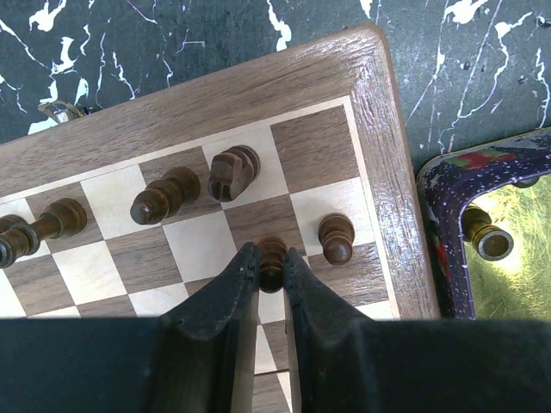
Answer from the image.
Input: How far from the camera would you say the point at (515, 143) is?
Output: Measured from the camera, the point at (515, 143) is 6.0 in away.
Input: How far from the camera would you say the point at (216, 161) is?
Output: Measured from the camera, the point at (216, 161) is 4.9 in away.
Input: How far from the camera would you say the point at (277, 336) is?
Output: Measured from the camera, the point at (277, 336) is 7.1 in away.
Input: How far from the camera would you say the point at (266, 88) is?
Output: Measured from the camera, the point at (266, 88) is 5.9 in away.
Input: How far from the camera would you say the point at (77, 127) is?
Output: Measured from the camera, the point at (77, 127) is 6.4 in away.
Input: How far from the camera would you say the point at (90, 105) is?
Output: Measured from the camera, the point at (90, 105) is 7.3 in away.
